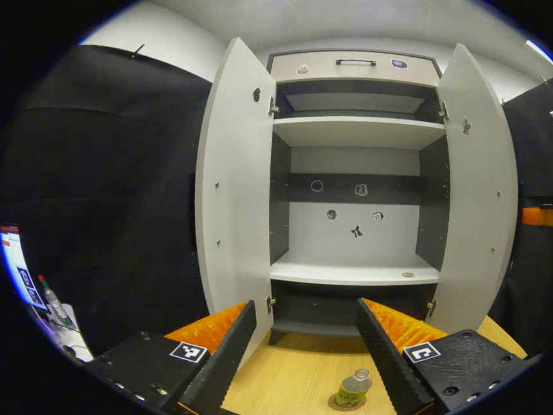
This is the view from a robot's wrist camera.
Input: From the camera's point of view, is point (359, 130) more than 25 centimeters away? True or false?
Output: True.
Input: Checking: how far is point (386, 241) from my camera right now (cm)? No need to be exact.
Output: It's about 67 centimeters away.
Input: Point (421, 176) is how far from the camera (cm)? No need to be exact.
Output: Its depth is about 60 centimeters.
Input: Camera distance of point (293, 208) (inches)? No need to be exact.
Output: 30 inches, roughly.
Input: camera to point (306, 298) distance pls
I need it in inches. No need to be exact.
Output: That's 28 inches.
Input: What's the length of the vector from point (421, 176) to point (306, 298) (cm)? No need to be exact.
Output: About 66 centimeters, straight-line.
